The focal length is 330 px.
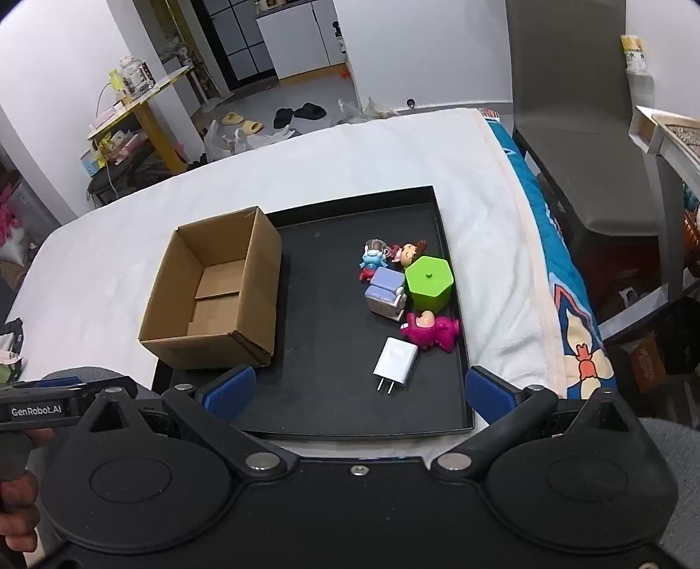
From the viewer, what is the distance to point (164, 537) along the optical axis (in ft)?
0.104

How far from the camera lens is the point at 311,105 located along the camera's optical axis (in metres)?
1.756

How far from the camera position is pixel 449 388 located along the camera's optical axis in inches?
12.97

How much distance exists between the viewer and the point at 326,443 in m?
0.323

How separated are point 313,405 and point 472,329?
0.198 meters

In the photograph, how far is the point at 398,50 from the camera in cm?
122.1

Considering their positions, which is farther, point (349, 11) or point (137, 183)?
point (137, 183)

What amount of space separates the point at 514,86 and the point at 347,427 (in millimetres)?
796

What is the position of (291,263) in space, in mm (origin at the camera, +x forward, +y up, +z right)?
(473, 41, -103)

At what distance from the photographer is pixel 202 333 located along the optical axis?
0.424 metres

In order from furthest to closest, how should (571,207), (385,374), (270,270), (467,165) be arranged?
1. (467,165)
2. (571,207)
3. (270,270)
4. (385,374)

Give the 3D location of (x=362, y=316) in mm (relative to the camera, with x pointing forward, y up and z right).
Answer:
(400, -31, 2)

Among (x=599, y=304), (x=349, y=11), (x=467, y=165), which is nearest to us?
(x=467, y=165)

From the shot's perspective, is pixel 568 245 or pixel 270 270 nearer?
pixel 270 270

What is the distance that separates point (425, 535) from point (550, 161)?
2.228ft

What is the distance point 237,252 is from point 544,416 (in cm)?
48.0

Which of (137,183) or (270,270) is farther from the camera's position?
(137,183)

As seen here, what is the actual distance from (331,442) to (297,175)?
511mm

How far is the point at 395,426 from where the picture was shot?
0.318 meters

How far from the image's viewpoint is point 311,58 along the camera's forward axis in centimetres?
216.0

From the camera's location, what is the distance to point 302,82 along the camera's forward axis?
2.269 metres

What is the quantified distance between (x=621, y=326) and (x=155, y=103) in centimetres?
223.0

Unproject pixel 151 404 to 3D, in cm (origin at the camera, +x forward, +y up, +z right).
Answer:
(7.8, -3.3, -6.2)
